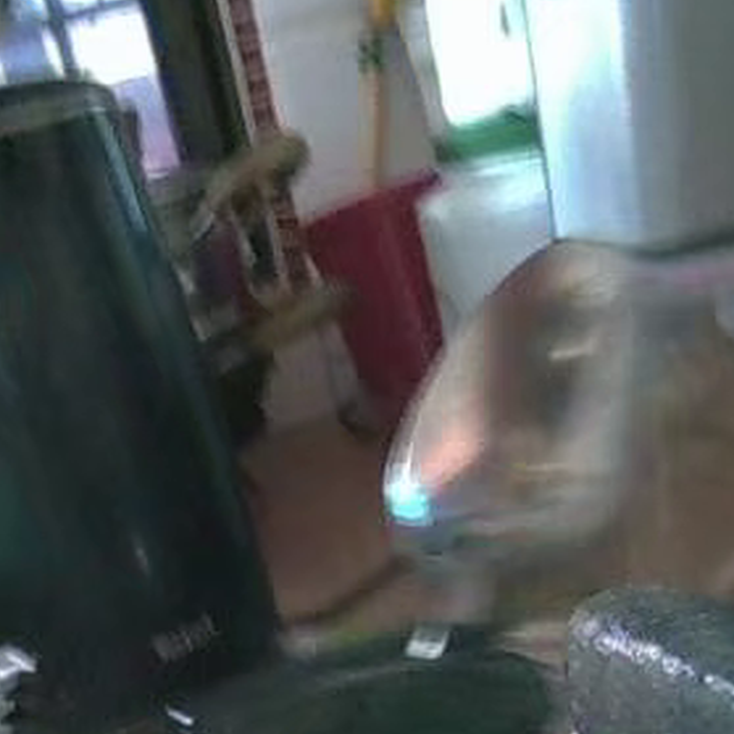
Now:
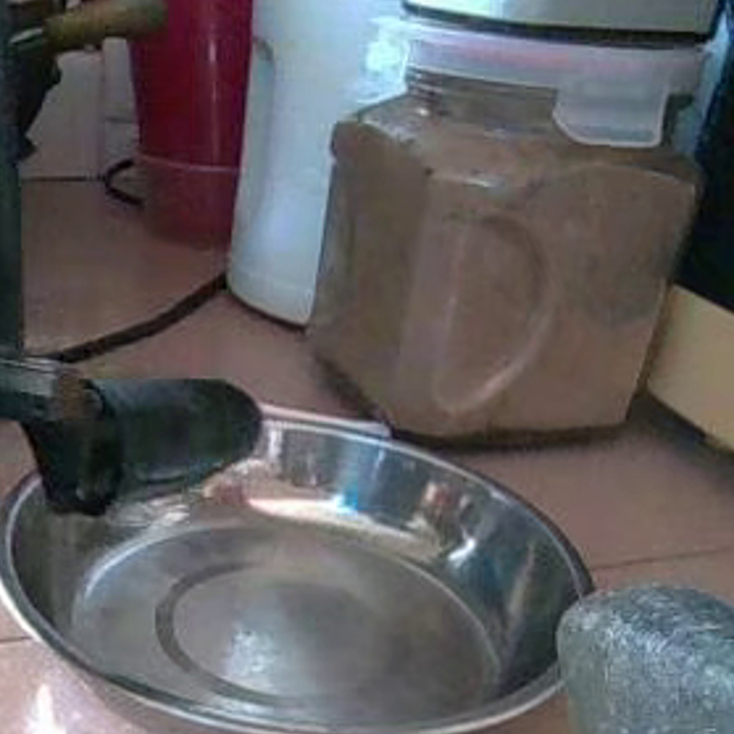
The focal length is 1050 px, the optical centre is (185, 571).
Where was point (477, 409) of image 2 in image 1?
[723, 594]
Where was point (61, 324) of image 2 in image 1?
[307, 580]
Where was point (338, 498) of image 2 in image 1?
out of view
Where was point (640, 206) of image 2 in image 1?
out of view
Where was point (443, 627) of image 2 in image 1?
out of view
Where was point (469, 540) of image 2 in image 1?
out of view
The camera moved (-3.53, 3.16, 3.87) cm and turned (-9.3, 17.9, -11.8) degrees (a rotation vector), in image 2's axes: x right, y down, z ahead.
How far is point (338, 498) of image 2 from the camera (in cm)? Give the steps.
In image 1: out of view, so can't triangulate
Depth by eye ≈ 34.1 cm
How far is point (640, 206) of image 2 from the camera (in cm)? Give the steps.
In image 1: out of view, so can't triangulate
Depth by eye ≈ 36.3 cm
